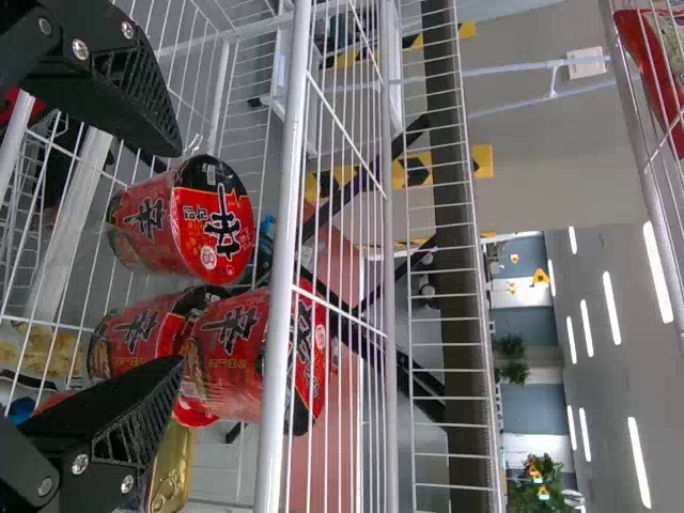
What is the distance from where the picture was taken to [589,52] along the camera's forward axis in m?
1.514

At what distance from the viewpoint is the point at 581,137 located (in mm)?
1448

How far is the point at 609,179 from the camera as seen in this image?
1.584 meters

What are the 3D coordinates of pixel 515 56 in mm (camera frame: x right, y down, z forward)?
(660, -777, 1635)

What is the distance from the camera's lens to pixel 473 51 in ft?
5.627

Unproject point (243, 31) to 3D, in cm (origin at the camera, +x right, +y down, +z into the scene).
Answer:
(-16.7, -36.0, 67.4)

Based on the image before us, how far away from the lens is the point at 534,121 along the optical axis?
152.1 centimetres

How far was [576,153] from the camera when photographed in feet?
4.759

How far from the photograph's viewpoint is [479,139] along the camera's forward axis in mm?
1576

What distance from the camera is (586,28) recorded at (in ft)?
5.152

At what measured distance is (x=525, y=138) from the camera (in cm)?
151.6

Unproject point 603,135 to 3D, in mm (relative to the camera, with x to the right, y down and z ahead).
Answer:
(875, -407, 1425)
